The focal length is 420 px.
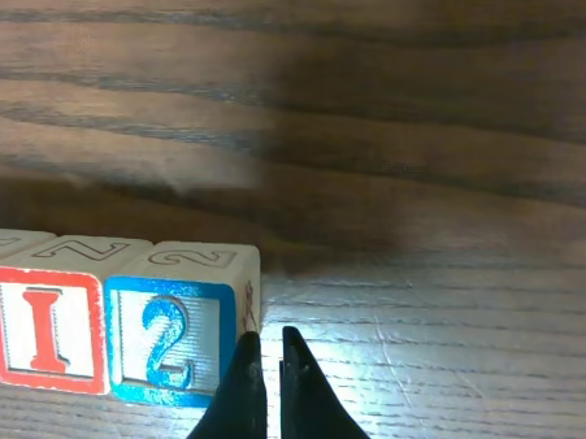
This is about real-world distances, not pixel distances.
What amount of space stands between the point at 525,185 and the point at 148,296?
0.303 feet

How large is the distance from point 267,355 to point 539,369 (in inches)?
2.83

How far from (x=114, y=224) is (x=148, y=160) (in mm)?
21

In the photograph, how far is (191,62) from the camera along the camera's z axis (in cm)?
10.7

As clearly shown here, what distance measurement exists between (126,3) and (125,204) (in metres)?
0.053

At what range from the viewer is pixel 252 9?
0.104 meters

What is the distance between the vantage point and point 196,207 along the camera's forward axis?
0.375ft

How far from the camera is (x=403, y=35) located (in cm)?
10.2

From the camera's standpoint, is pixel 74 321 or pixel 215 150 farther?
pixel 215 150

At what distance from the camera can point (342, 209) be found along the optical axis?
111mm

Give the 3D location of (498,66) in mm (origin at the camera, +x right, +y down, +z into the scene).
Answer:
(48, -36, 102)

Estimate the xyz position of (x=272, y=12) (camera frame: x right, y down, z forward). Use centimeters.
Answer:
(-0.5, -5.1, 10.3)

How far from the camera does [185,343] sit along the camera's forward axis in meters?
0.088

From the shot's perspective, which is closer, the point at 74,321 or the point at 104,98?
the point at 74,321

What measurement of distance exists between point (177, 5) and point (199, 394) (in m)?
0.094

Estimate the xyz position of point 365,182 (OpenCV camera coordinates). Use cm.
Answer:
(1.8, -0.9, 10.9)

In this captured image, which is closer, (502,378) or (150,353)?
(150,353)

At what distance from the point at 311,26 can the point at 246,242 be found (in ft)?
0.189

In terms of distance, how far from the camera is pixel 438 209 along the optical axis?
4.30 inches

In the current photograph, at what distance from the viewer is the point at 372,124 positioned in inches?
4.20

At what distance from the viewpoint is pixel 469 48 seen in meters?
0.102
